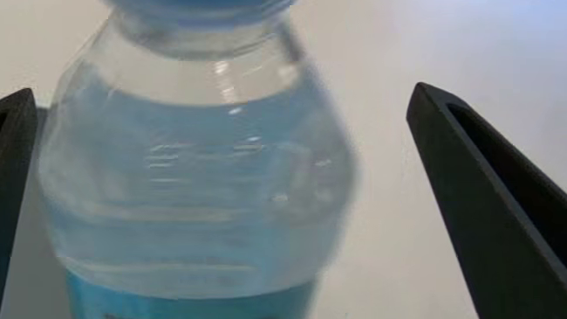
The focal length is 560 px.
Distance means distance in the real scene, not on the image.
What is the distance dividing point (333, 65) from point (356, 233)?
5.68 inches

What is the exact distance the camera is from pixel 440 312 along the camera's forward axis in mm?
240

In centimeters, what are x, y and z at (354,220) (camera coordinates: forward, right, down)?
(27.2, 3.1, 2.8)

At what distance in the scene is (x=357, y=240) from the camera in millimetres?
263

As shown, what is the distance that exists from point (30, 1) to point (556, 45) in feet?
1.267

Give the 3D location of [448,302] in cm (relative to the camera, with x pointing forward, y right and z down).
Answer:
(24.4, 6.5, 5.7)

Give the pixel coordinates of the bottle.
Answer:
(190,185)

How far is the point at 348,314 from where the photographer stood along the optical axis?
233 millimetres

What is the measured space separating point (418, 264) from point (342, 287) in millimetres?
37

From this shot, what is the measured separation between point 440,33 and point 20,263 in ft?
1.078

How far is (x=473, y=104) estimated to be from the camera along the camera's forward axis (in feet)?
1.177

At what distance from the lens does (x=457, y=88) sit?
1.215 ft

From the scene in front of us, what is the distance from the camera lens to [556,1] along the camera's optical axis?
487 millimetres

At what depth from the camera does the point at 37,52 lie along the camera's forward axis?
0.350 m

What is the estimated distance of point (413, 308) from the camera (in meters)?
0.239
